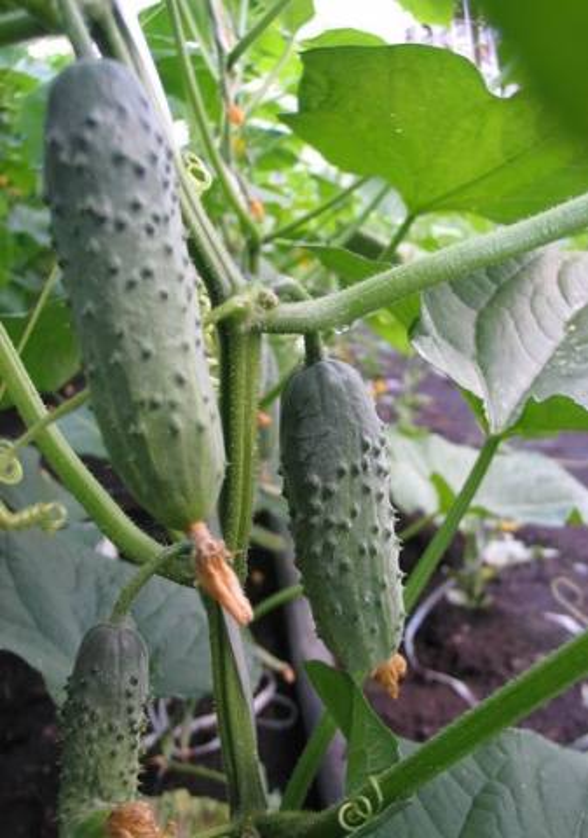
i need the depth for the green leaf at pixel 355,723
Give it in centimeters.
40.9
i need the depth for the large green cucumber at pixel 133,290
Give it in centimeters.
33.2
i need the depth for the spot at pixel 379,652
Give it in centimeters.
40.1
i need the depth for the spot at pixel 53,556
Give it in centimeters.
57.6
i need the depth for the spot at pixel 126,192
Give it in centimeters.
33.6
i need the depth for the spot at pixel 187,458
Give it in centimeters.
33.1
